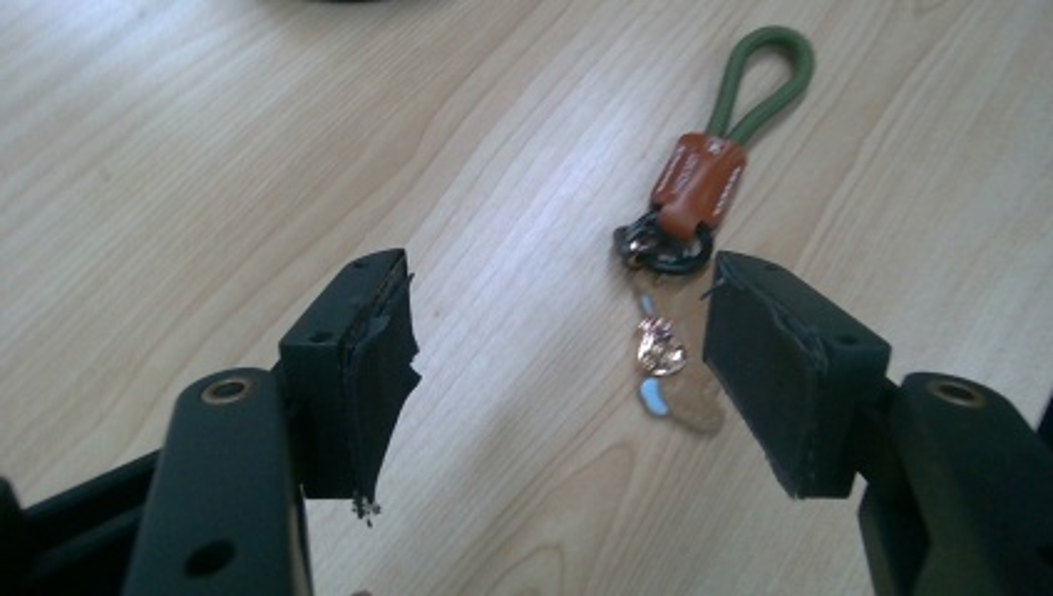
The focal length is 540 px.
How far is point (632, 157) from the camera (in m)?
0.206
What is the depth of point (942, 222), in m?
0.197
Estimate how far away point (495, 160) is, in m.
0.206
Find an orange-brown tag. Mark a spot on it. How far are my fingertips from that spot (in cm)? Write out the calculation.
Where the fingertips would meet: pixel (550, 274), depth ~ 10.8 cm
Orange-brown tag: pixel (696, 187), depth ~ 18.7 cm
Forward = object depth - fingertip depth = 18.7 - 10.8 = 7.9 cm
Right of the fingertips ~ 5.4 cm
Down from the fingertips ~ -3.4 cm
Distance = sqrt(forward**2 + right**2 + down**2) = sqrt(7.9**2 + 5.4**2 + (-3.4)**2) = 10.2 cm
